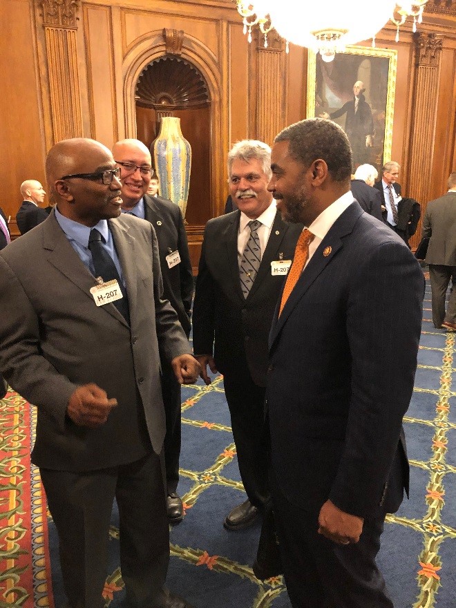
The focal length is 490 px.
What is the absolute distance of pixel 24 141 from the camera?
7047 millimetres

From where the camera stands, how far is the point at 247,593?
6.70 ft

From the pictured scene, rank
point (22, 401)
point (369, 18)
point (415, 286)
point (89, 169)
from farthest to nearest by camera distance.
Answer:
point (369, 18) > point (22, 401) > point (89, 169) > point (415, 286)

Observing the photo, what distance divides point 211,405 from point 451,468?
1.78 meters

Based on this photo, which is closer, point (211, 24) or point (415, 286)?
point (415, 286)

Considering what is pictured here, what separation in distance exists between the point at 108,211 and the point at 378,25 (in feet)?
16.6

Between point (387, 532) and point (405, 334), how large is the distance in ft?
5.50

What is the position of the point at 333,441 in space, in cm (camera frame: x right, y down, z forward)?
(29, 38, 135)

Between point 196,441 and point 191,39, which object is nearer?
point 196,441

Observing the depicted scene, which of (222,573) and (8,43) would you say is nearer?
(222,573)

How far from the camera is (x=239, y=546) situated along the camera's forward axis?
2.32 metres

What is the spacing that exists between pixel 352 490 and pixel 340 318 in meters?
0.43

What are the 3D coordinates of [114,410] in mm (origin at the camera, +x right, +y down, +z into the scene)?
(-376, 353, 1623)

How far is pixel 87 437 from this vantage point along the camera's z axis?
1574 millimetres

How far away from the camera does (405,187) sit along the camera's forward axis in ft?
33.4

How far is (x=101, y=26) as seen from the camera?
7152 millimetres

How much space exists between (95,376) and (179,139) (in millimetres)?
6952

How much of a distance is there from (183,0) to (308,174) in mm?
7638

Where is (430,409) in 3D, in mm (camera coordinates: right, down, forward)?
(1582, 825, 3838)

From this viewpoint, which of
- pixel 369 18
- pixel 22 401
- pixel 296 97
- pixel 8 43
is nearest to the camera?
pixel 22 401

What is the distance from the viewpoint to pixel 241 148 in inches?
86.5

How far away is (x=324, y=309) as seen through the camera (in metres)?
1.26

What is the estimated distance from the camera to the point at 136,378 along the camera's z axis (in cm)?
165
